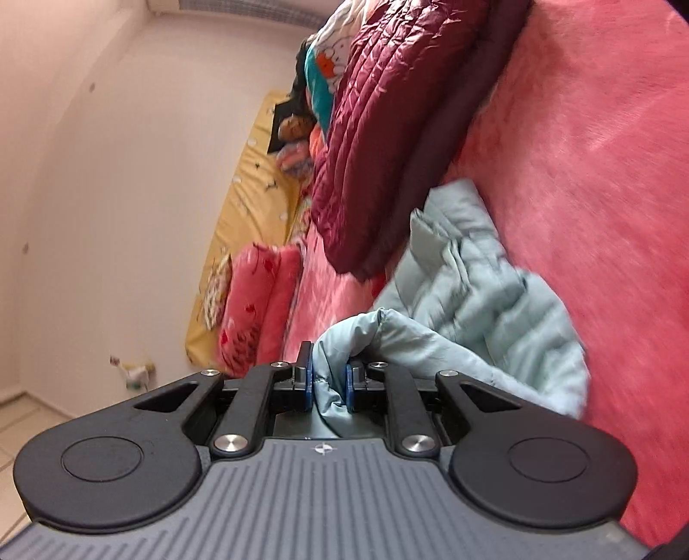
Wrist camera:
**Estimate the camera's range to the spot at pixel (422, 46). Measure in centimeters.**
Around 23.4 cm.

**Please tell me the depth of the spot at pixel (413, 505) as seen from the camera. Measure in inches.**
About 1.7 in from the camera.

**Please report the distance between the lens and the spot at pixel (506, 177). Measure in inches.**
About 8.5 in.

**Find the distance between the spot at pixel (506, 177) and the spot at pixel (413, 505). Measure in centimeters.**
Close to 24.2 cm.

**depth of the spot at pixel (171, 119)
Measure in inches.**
Depth: 75.5 in.

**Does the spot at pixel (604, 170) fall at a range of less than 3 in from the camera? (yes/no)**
No.

